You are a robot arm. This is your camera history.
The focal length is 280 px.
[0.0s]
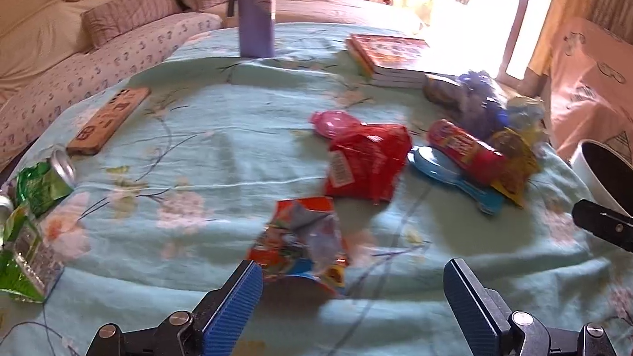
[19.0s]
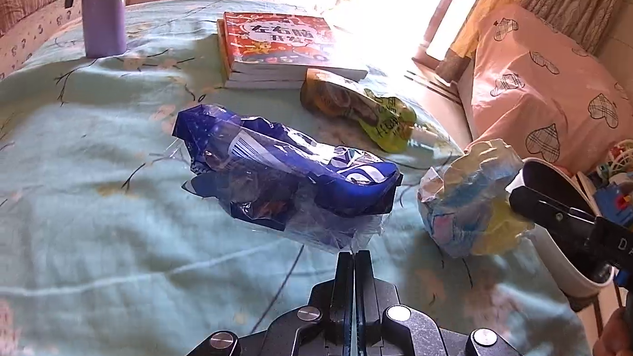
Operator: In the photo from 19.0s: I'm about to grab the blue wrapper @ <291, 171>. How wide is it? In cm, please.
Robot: 4.3
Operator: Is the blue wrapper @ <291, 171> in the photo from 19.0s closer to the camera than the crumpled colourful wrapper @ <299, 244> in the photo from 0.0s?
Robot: Yes
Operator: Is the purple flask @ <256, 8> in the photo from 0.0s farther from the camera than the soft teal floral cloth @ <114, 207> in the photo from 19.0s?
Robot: Yes
